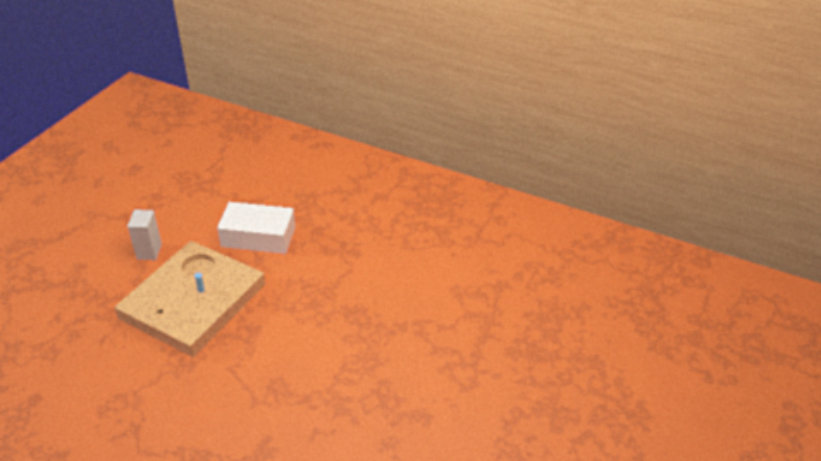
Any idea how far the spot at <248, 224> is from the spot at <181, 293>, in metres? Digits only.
0.13
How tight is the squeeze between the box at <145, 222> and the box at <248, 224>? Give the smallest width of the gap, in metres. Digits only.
0.07
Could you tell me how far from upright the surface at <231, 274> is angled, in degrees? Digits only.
90
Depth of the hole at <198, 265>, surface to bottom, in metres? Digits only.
0.01
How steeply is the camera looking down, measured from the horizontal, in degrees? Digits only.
41
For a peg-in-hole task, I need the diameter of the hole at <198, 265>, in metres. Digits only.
0.04
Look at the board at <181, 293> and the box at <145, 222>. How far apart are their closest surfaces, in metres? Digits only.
0.03
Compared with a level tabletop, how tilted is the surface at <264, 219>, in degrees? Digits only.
0
